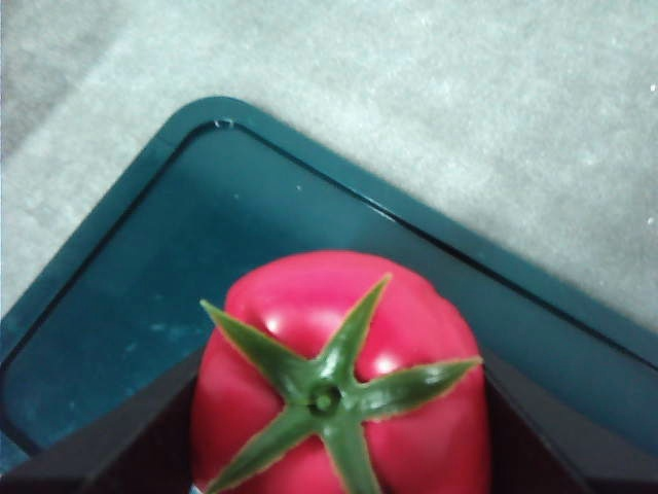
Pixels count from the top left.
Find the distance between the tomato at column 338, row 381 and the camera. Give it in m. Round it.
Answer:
0.09 metres
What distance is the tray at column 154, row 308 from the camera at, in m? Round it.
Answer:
0.18 metres
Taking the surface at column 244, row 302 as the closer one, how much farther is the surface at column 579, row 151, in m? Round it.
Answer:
0.08 metres
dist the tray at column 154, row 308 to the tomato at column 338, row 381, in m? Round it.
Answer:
0.11 metres
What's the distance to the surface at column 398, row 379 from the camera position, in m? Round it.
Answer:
0.09 metres
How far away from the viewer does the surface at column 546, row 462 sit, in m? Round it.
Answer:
0.08 metres
